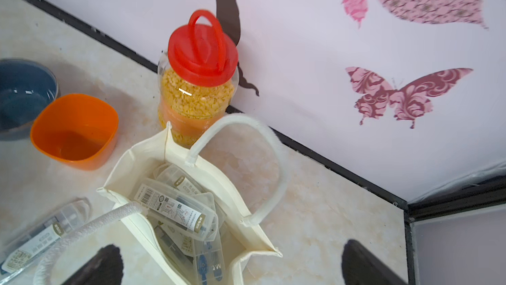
Projected onto the approach axis, the distance from the fingertips to the canvas bag located at (x=155, y=146) comes to 225 millimetres.
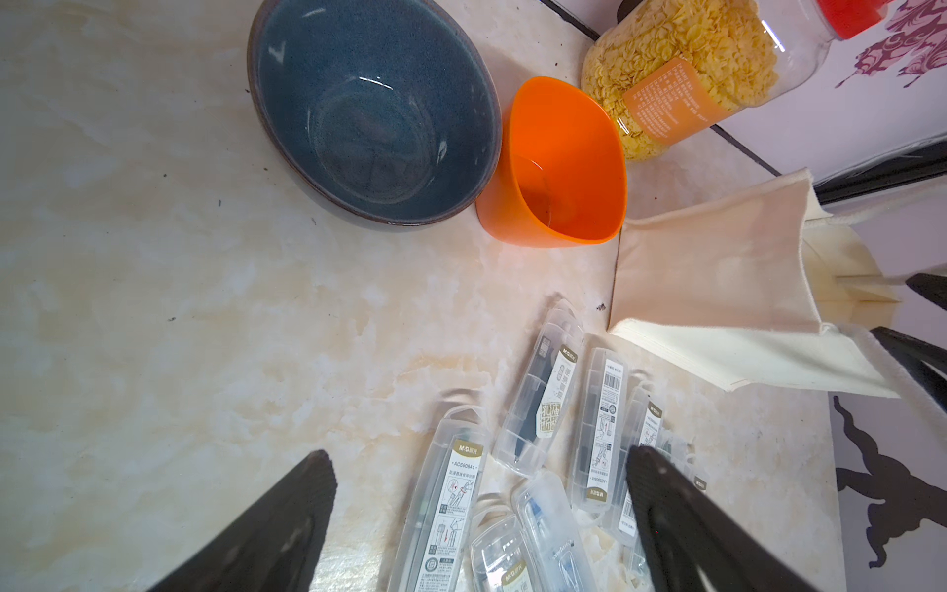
Projected onto the approach axis, the distance from the fingertips to the canvas bag located at (x=747, y=292) comes to 140 millimetres.
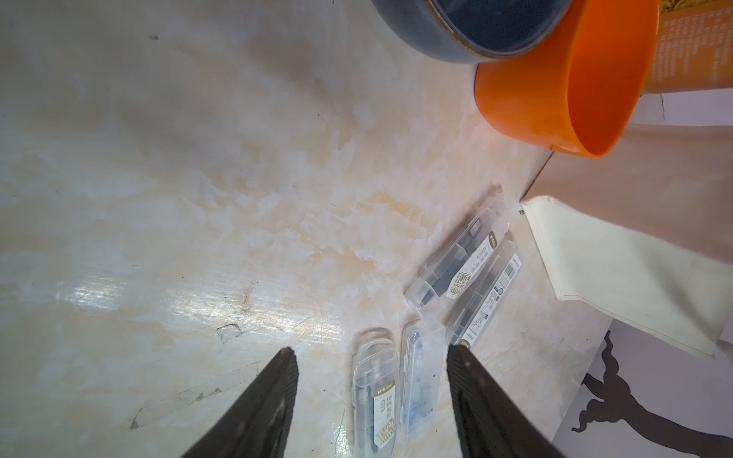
Projected onto the approach axis, the distance from the fingertips to the orange cup located at (x=558, y=97) comes to 101 millimetres.
